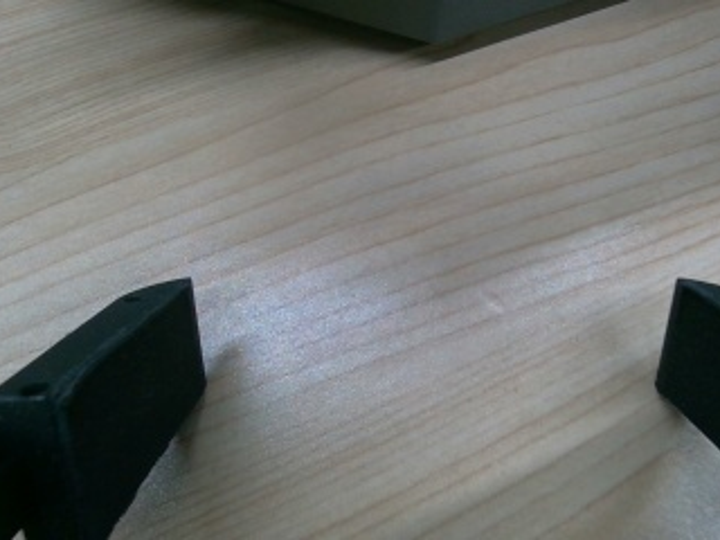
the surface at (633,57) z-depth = 5.7in.
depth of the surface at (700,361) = 3.0in.
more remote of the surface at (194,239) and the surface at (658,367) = The surface at (194,239).
